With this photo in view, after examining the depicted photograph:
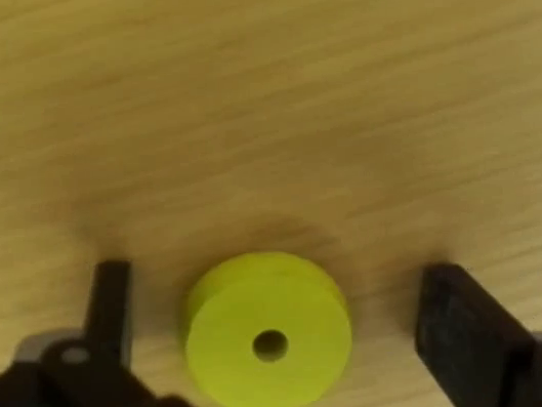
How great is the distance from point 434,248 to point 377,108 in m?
0.035

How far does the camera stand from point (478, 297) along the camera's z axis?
154 mm

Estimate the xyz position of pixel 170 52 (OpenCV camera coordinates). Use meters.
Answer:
(-0.020, -0.030, 0.148)

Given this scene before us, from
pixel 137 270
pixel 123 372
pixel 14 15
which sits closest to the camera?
pixel 123 372

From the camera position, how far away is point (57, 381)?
0.362ft

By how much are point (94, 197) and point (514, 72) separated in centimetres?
8.9

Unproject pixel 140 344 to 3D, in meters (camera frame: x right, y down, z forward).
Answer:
(-0.030, 0.033, 0.171)

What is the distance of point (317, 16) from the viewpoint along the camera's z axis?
0.150 metres

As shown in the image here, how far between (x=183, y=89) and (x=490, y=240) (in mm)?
75

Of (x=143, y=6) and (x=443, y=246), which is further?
(x=443, y=246)

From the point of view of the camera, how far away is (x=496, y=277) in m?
0.178

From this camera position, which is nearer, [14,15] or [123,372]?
[123,372]

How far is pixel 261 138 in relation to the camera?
0.158 metres

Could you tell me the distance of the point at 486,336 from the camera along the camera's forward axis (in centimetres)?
14.6

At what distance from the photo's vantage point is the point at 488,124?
0.541 feet

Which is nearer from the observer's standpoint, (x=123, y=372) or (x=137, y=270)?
(x=123, y=372)

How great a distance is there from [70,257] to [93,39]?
0.158ft

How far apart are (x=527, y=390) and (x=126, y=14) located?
97mm

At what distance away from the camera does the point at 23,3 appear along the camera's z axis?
0.457 ft

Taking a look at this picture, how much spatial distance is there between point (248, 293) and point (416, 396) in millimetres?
53

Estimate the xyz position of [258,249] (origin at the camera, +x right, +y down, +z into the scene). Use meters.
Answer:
(-0.003, 0.010, 0.167)

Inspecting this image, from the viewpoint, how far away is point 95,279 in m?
0.148

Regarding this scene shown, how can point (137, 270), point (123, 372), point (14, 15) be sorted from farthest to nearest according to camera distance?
1. point (137, 270)
2. point (14, 15)
3. point (123, 372)
